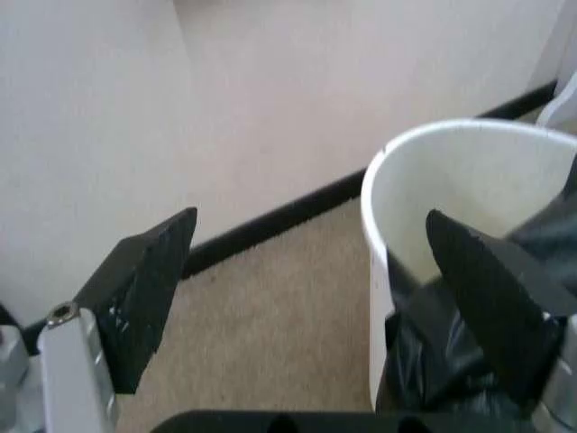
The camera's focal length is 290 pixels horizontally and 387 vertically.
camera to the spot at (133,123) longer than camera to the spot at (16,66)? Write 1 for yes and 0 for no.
1
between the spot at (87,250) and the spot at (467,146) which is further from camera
spot at (87,250)
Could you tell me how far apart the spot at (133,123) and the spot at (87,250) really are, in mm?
202
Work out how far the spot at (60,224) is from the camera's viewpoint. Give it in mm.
483
